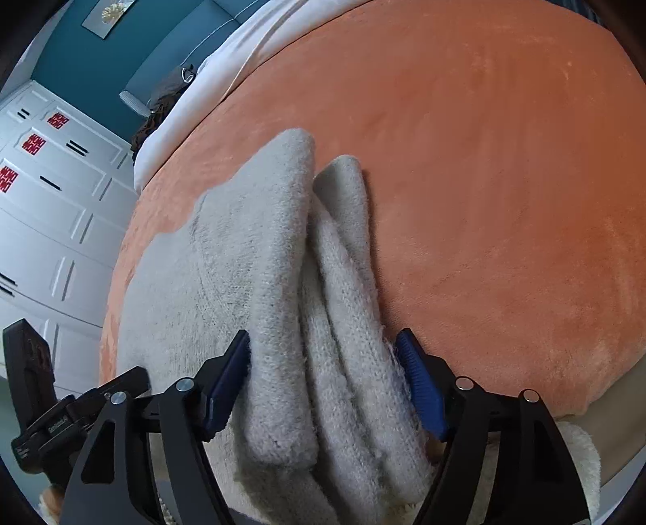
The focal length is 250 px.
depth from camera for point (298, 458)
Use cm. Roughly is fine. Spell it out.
Eight centimetres.
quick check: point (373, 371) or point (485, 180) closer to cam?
Point (373, 371).
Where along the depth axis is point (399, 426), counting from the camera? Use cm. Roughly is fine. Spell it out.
Eight centimetres.
